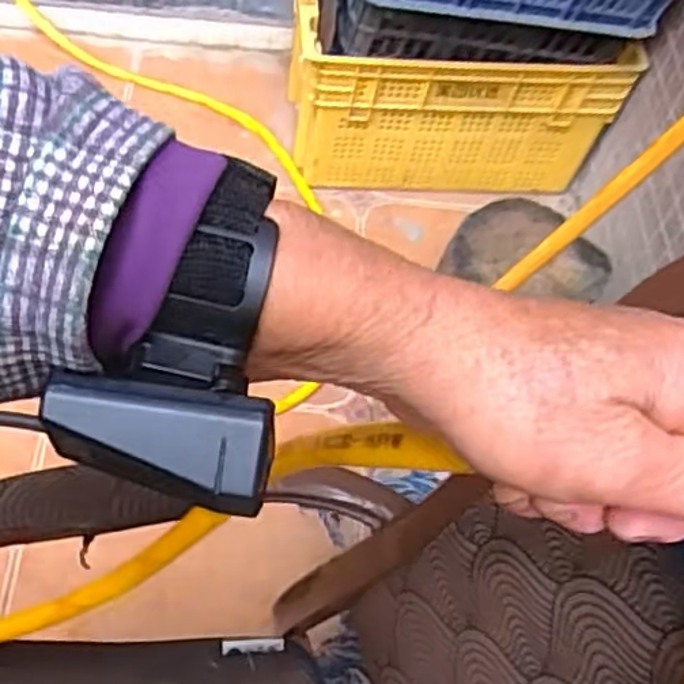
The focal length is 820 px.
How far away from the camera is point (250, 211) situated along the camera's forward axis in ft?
0.775

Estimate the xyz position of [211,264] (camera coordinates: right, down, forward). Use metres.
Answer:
(-0.037, -0.021, 0.227)

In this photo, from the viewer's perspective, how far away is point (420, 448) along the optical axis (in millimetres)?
326

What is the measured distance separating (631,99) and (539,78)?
15.3 centimetres

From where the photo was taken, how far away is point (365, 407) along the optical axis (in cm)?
128.8

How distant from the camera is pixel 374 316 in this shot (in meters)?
0.237

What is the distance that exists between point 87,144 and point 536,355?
0.136 metres

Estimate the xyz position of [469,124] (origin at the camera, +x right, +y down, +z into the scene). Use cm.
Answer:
(20.9, -37.3, 149.3)

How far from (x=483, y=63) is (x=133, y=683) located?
113.4cm

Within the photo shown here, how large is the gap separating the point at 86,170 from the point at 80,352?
5.0 centimetres

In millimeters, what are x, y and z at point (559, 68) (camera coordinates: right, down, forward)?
(339, -440, 1427)

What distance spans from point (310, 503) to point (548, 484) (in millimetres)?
351

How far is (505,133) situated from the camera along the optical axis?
151.3cm

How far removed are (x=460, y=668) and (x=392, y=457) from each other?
0.228 m

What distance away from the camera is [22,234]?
0.681 feet

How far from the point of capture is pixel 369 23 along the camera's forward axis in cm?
132.8

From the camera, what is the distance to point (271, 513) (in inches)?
43.30

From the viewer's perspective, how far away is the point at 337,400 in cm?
127.9
